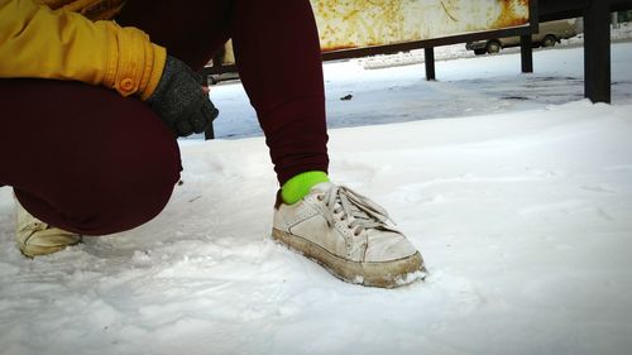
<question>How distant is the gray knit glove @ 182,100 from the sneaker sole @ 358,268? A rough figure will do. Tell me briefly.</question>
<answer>Roughly 34 centimeters in a straight line.</answer>
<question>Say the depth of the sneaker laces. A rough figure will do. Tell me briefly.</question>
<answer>Roughly 91 centimeters from the viewpoint.</answer>
